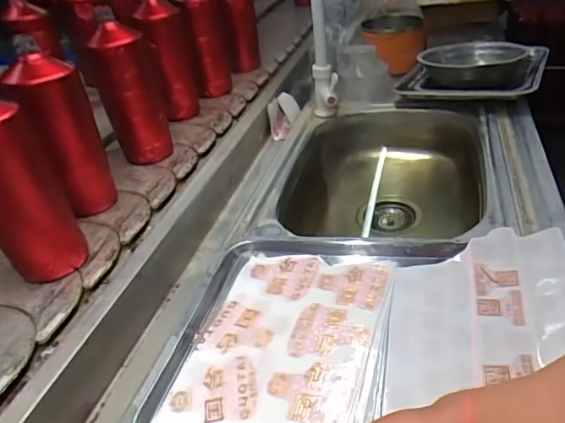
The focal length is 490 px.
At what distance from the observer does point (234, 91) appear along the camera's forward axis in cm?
105.7

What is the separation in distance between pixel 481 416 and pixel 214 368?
11.62 inches

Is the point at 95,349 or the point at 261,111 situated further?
the point at 261,111

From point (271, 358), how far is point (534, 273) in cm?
28.2

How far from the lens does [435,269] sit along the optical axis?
0.530 metres

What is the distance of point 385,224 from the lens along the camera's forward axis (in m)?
0.763

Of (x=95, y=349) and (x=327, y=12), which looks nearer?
(x=95, y=349)

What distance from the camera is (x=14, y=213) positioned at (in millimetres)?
545

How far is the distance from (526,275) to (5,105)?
541 millimetres

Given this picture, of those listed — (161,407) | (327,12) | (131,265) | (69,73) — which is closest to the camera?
(161,407)

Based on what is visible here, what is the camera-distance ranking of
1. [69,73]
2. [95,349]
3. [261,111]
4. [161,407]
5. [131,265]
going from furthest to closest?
[261,111] > [69,73] > [131,265] > [95,349] > [161,407]

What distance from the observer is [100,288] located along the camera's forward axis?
0.562 meters

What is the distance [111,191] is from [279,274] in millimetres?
287

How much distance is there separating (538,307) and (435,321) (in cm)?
10.0

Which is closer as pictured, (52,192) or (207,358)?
(207,358)

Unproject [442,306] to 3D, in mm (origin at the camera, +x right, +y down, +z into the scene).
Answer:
(165, 97, 482)

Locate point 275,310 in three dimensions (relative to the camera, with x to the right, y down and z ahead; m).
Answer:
(-0.006, 0.105, 0.518)

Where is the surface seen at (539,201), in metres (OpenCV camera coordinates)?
(0.340, -0.014, 0.612)

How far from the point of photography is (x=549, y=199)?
607 mm

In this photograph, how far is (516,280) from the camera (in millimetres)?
484

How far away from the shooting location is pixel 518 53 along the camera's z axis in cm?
99.8

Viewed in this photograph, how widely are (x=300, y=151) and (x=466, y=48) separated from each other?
19.48 inches

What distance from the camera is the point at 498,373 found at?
0.400 metres
